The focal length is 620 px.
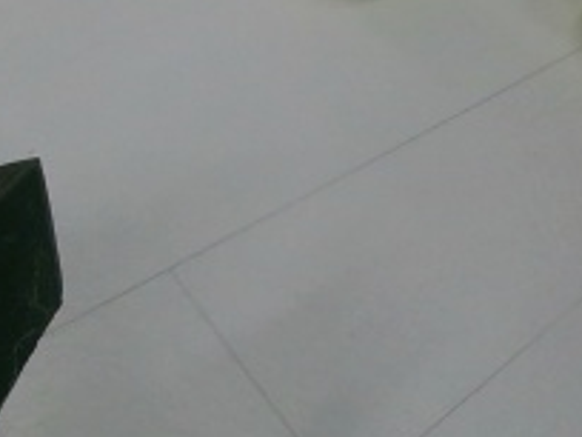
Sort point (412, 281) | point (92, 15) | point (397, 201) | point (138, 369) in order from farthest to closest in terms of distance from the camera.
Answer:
point (92, 15), point (397, 201), point (412, 281), point (138, 369)

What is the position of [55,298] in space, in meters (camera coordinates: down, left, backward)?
(0.012, 0.036, -0.095)

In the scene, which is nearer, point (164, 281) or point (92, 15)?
point (164, 281)

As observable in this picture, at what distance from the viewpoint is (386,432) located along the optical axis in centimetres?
18.3

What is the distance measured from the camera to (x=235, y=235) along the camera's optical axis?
22.0 centimetres

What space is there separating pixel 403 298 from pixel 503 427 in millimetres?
52

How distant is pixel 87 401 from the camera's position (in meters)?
0.177

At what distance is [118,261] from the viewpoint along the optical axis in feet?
0.679

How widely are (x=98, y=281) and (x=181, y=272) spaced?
0.088 feet

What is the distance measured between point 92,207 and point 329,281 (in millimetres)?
87

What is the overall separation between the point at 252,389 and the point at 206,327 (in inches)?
1.00

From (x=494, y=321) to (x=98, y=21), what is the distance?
21.2 cm

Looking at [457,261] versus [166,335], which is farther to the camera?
[457,261]

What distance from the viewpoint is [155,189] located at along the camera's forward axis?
0.227m

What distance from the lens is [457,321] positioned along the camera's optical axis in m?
0.211

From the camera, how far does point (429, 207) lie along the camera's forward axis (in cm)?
24.0

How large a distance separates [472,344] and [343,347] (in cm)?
4.4

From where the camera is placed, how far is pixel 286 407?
0.604ft

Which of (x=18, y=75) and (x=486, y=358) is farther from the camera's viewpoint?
(x=18, y=75)

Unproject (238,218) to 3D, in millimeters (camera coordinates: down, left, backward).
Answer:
(0, 19, -225)

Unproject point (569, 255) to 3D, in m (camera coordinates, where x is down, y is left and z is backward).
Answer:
(0.014, -0.106, -0.235)

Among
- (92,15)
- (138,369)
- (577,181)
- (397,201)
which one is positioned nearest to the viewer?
(138,369)

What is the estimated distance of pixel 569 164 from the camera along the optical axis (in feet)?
0.873
